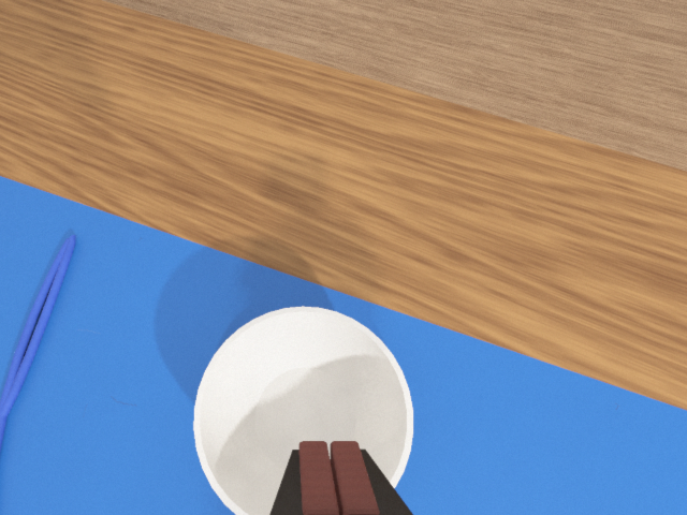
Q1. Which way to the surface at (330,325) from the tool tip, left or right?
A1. right

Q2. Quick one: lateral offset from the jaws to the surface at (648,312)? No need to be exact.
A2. 21 cm to the right

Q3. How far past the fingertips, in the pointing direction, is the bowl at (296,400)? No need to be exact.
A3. 15 cm

